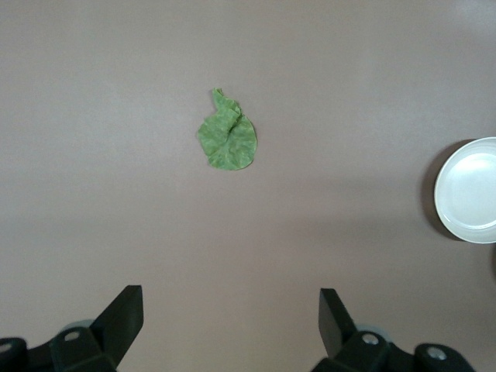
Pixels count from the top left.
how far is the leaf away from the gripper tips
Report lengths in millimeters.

420

